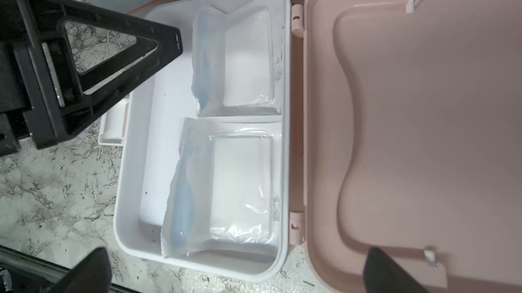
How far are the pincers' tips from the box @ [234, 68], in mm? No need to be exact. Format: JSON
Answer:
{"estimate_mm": 183}
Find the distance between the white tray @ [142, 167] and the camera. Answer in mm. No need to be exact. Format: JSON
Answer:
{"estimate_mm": 277}
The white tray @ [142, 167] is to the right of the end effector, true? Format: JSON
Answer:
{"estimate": false}
